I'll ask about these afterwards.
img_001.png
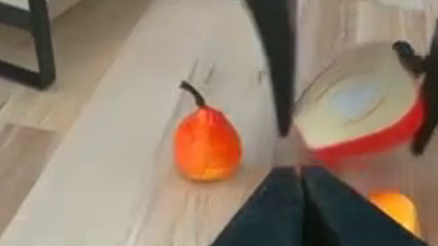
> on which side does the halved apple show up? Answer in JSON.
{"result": "right"}
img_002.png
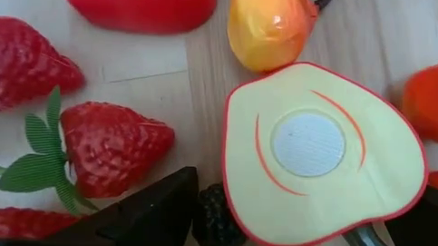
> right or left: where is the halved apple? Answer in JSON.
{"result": "right"}
